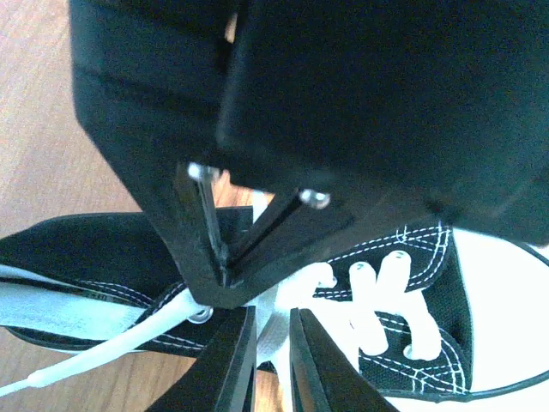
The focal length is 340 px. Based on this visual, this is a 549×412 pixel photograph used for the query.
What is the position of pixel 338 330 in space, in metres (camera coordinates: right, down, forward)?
(0.024, 0.044, 0.120)

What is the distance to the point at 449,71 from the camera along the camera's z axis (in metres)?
0.035

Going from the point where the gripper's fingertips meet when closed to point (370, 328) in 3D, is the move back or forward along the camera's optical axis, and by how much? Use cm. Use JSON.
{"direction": "forward", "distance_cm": 2.5}

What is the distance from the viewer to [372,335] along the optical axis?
120 mm

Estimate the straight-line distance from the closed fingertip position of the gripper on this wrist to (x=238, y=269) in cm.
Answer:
2.0

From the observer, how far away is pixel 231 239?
0.154 meters

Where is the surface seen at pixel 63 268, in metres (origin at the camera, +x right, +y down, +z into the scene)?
(-0.086, 0.025, 0.138)

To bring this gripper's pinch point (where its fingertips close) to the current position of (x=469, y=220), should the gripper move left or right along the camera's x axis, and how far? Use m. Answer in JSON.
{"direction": "right", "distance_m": 0.026}

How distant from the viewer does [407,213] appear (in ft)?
0.209

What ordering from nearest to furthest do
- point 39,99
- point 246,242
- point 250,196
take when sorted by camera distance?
1. point 246,242
2. point 250,196
3. point 39,99

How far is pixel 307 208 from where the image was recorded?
8.6 cm

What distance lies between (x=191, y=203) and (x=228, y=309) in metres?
0.057

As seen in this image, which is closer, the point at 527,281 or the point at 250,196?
the point at 527,281

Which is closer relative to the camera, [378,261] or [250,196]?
[378,261]

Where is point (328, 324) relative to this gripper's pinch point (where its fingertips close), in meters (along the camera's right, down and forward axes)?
(0.020, 0.008, 0.025)

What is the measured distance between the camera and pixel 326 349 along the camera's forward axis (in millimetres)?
68

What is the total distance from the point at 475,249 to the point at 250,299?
10.4cm

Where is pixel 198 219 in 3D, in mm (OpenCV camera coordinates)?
(-17, 3, 79)

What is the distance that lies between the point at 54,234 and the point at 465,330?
176 millimetres

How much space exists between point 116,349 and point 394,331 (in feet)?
0.318

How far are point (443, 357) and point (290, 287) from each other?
6.6 centimetres

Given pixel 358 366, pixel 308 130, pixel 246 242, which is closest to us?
pixel 308 130

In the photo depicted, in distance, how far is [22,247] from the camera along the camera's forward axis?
5.52 inches

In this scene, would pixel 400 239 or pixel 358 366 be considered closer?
pixel 358 366

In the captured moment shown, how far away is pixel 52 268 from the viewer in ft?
0.443

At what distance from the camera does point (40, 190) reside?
0.193m

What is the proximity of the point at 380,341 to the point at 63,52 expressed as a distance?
0.858 feet
